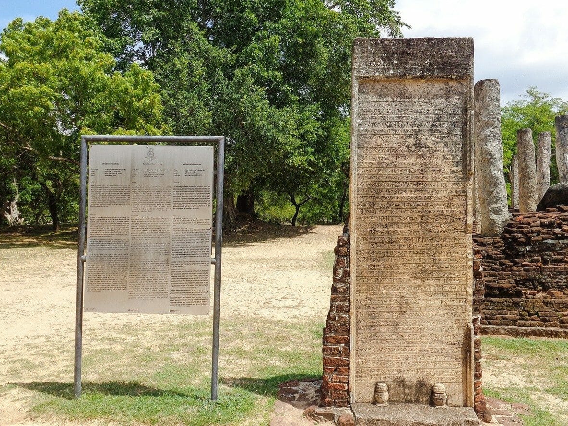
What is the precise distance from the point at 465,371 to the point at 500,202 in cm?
374

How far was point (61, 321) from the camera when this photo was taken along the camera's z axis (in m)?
7.06

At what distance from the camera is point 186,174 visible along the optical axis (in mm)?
3964

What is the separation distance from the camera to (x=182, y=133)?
16129mm

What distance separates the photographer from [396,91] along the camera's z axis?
3820mm

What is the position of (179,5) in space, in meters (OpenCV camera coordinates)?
(-4.24, -8.42, 17.75)

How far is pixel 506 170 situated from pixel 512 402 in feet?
83.5

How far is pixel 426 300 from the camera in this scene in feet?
12.3

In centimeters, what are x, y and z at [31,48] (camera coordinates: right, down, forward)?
(-849, -555, 1475)

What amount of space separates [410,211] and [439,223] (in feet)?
0.86

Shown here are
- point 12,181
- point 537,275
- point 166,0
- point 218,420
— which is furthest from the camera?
point 12,181

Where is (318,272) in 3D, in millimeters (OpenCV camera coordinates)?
(953, 1624, 12027)

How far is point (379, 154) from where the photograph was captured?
3.79m

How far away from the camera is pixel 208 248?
3898mm

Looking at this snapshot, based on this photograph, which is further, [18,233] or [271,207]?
[271,207]

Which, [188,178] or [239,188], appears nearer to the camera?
[188,178]

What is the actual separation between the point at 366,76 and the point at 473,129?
1029 millimetres

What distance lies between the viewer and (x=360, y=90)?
383 centimetres

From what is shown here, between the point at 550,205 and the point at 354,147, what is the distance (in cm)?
542

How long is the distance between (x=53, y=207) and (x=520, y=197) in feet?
67.2

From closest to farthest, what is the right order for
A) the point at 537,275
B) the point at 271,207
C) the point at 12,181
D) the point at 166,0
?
the point at 537,275
the point at 166,0
the point at 12,181
the point at 271,207

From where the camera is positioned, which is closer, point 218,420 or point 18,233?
point 218,420

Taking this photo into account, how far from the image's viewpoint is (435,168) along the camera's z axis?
377 centimetres
